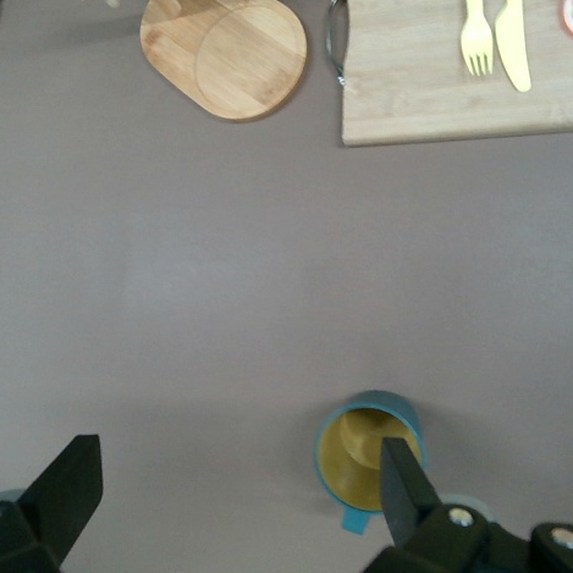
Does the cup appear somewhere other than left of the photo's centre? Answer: yes
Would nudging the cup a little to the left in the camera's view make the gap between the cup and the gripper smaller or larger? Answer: smaller
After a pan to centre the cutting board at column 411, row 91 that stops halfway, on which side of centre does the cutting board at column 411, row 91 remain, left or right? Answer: right
